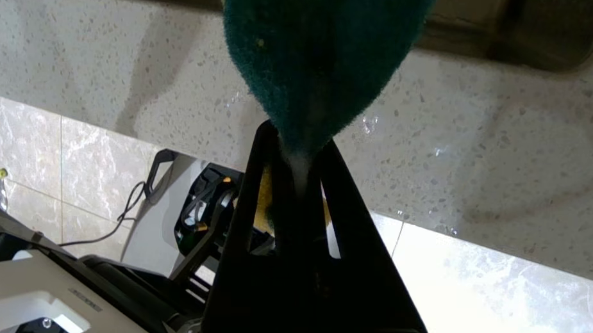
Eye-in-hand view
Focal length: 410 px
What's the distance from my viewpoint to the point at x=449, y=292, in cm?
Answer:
117.1 centimeters from the camera.
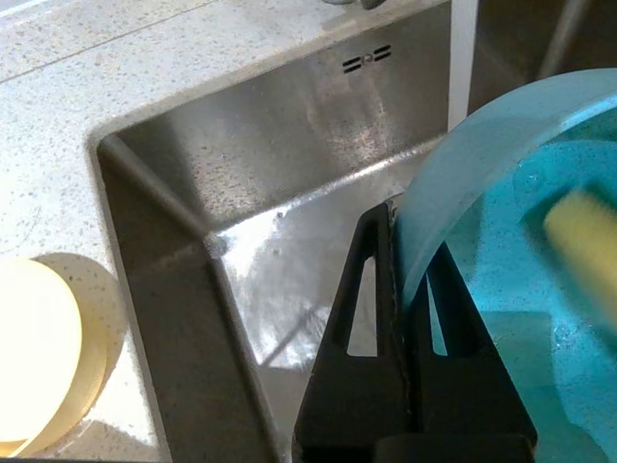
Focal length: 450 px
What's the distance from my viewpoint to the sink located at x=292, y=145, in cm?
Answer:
47.7 centimeters from the camera.
